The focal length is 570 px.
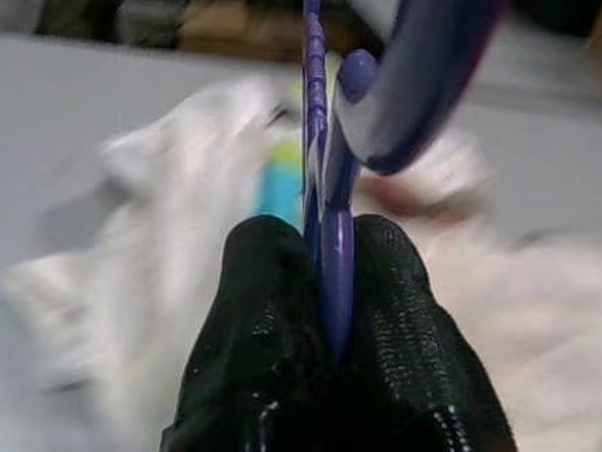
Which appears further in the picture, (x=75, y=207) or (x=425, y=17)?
(x=75, y=207)

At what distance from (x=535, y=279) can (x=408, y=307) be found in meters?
0.185

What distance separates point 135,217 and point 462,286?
190 millimetres

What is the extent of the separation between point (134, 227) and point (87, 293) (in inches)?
2.08

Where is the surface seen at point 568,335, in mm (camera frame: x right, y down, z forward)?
(99, 40, 217)

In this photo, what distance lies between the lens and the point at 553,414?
20.9 cm

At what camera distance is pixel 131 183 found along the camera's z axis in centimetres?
32.7

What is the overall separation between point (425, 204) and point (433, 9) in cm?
24.4

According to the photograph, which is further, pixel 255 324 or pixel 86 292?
pixel 86 292

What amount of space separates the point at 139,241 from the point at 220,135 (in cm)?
7.8

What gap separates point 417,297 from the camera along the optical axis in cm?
7.0

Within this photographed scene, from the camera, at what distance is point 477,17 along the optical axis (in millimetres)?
62

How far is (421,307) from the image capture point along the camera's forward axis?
6.9cm

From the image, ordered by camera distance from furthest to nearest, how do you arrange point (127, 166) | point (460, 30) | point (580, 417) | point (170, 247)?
point (127, 166) > point (170, 247) > point (580, 417) > point (460, 30)

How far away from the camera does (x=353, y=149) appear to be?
0.211 ft

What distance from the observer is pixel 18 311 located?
28.3 cm

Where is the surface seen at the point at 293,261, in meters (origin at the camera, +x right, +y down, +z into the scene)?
(-0.001, 0.005, 0.076)

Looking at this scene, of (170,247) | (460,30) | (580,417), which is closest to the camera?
(460,30)

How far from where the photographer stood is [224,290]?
2.87 inches

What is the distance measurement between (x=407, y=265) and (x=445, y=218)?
212 mm

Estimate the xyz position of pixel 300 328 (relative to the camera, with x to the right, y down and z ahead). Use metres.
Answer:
(0.000, 0.012, 0.067)

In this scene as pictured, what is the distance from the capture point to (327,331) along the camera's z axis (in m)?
0.071

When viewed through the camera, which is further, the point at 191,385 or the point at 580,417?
the point at 580,417
